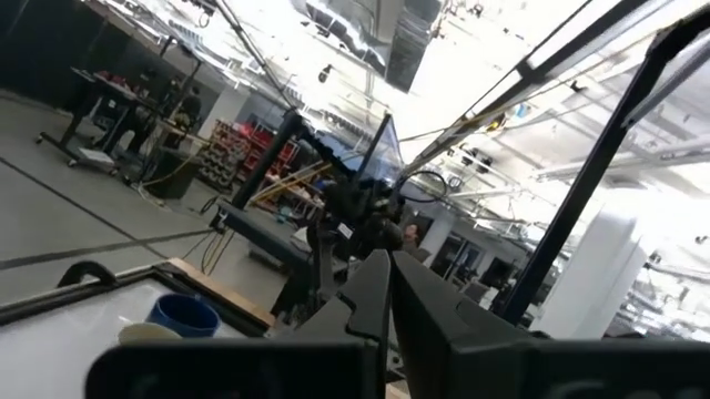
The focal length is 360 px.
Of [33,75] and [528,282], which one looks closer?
[528,282]

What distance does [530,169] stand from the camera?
475.6 cm

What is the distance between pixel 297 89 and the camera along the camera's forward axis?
4.928 meters

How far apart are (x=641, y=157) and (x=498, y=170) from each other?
1.660 metres

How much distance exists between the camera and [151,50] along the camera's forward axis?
4564mm

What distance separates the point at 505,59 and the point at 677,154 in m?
1.680

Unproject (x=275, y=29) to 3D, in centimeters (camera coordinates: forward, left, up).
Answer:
(479.1, 110.7, 233.2)

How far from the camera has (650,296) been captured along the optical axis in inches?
159.23

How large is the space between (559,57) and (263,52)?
4.027 meters

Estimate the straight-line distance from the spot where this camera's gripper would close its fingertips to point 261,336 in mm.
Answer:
864

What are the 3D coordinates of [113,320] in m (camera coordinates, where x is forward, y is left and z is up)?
(0.593, 0.408, -0.197)

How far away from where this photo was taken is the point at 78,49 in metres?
4.231

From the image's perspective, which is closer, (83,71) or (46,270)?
(46,270)

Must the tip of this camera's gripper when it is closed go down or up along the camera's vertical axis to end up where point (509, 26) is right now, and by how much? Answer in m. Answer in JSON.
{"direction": "up", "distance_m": 1.514}

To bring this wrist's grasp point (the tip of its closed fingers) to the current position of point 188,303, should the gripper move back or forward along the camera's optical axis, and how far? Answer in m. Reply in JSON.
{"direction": "forward", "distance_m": 0.514}

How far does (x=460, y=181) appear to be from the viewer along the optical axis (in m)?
4.944

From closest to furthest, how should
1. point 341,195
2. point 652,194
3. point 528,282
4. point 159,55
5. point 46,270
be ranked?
point 341,195, point 528,282, point 46,270, point 652,194, point 159,55

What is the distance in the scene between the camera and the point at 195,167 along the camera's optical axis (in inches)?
182.72

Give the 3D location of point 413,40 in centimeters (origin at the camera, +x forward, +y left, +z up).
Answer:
(345.8, -53.2, 157.4)

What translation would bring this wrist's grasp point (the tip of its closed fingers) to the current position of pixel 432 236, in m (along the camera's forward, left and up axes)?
(4.778, -0.993, -0.436)

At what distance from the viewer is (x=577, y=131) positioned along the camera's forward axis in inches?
145.00

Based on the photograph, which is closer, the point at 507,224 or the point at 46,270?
the point at 46,270

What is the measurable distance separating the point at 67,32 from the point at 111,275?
4.994 m

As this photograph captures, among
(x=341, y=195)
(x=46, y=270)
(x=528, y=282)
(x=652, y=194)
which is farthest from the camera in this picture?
(x=652, y=194)

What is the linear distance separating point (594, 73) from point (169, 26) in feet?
16.081

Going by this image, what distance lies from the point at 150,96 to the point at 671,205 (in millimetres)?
5983

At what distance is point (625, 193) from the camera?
3810 mm
